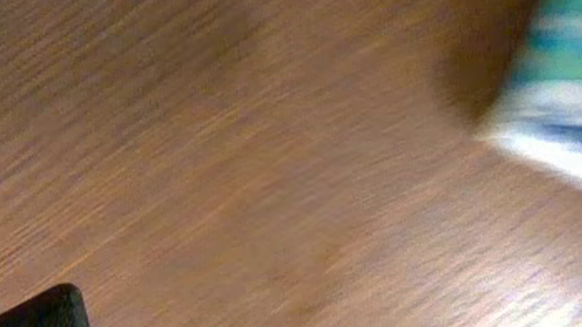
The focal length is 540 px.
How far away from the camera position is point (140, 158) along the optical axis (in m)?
0.187

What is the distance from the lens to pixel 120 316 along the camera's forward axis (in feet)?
0.630

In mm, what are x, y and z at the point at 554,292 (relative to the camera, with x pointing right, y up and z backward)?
(99, -49, -197)

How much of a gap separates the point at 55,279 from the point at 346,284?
0.097m

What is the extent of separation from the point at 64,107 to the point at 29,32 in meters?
0.026

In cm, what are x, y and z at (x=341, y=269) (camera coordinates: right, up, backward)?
(1.9, -3.7, -19.3)

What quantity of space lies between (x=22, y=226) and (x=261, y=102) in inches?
3.46

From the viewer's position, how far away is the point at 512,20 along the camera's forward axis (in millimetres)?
186

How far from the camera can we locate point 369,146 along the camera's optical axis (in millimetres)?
189

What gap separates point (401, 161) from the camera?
0.190 meters

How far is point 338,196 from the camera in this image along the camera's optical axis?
191mm

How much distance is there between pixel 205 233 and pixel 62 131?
0.188 feet

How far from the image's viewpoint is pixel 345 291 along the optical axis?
19.4 cm

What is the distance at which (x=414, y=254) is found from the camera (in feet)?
0.636

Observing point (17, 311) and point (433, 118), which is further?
point (433, 118)

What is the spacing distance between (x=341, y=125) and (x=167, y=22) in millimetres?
68

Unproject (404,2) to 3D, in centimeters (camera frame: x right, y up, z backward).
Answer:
(4.1, 5.7, -18.5)

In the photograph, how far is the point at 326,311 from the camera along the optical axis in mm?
195

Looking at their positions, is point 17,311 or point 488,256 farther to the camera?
point 488,256

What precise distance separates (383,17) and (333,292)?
0.099 meters
